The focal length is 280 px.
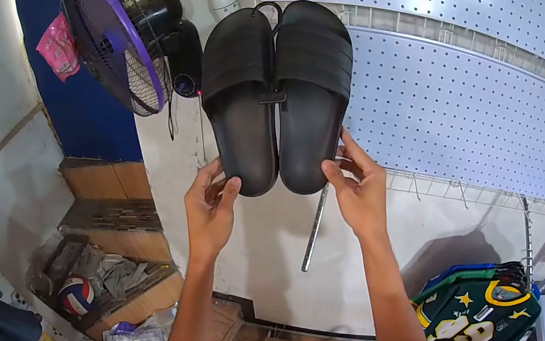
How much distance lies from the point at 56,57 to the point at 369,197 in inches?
24.05

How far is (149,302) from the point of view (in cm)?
121.9

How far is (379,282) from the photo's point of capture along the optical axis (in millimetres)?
337

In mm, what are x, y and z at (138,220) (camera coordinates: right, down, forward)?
(-650, 237, 1226)

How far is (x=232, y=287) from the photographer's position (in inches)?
52.02

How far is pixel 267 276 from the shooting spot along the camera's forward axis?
1191mm

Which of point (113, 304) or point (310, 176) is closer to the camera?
point (310, 176)

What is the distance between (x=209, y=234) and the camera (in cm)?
36.5

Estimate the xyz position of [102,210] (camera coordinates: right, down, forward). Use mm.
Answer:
(-949, 215, 1336)

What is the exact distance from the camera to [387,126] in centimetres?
55.1

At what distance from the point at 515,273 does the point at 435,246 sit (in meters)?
0.482

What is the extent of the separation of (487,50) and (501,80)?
0.068 m

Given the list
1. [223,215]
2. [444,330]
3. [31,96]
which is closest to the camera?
[223,215]

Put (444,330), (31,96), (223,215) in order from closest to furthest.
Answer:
(223,215) → (444,330) → (31,96)

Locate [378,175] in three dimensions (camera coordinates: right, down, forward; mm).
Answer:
(143, 7, 358)

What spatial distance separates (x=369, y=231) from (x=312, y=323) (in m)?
1.241

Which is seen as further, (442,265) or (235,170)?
(442,265)

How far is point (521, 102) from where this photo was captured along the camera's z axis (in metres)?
0.397

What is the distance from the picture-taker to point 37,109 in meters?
1.054

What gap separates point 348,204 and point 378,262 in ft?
0.292

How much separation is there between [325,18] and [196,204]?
32.2 centimetres

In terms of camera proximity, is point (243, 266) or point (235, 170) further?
point (243, 266)

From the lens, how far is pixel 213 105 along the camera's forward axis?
0.385m
